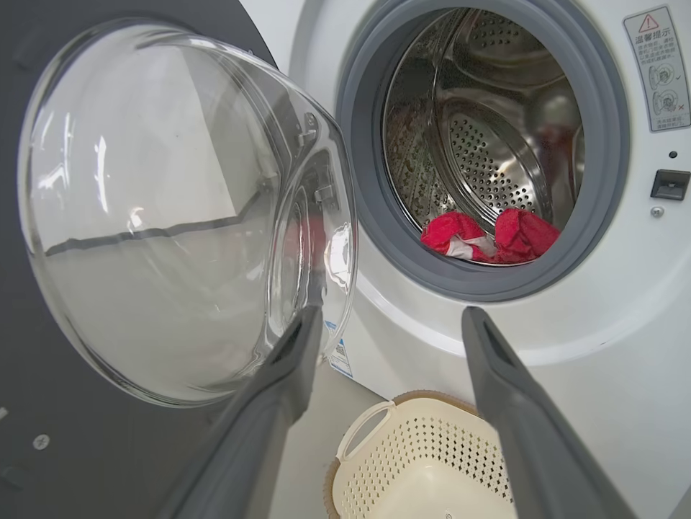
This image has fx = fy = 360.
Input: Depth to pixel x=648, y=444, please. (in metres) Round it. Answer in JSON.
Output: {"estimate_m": 0.32}
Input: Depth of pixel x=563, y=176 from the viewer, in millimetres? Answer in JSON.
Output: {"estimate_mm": 619}
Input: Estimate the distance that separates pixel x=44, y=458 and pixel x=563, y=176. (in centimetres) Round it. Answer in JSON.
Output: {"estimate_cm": 75}
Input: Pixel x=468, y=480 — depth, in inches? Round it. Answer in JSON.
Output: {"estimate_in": 20}
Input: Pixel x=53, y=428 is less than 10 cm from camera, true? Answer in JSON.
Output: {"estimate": false}
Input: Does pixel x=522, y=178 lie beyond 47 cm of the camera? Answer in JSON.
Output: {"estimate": true}
